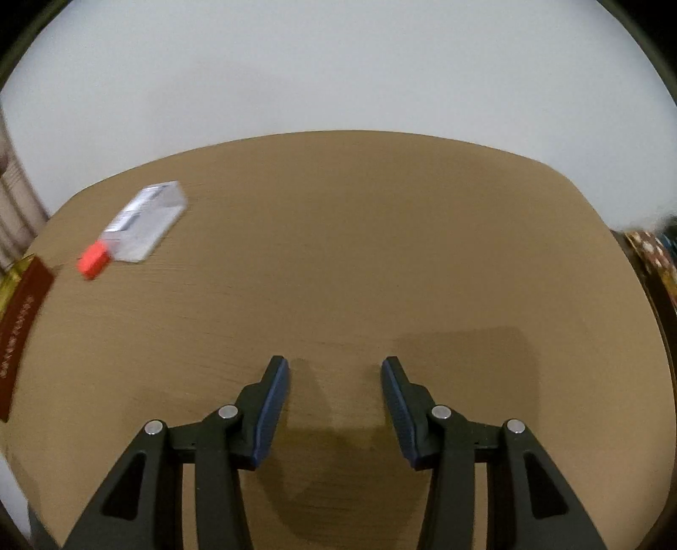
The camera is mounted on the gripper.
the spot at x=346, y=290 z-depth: 15.7 centimetres
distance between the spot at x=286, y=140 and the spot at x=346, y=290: 27.2 centimetres
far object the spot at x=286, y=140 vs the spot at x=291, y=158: The spot at x=286, y=140
